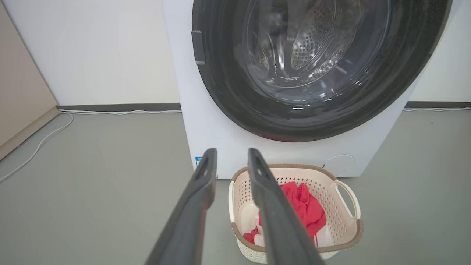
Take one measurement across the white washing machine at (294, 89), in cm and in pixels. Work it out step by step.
True size ≈ 59.3 cm
Opposite edges: (178, 89), (413, 89)
Size in the image = 413 - 178 = 235 px
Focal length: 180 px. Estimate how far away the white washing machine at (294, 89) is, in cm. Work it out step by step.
Distance from the camera = focal length · true size / size in the image = 180 · 59.3 / 235 = 45.4 cm
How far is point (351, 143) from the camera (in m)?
0.55
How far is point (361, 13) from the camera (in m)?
0.36
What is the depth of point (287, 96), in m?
0.47
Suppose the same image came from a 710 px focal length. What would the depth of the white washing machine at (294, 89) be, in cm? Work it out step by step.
Distance from the camera = focal length · true size / size in the image = 710 · 59.3 / 235 = 179.2 cm
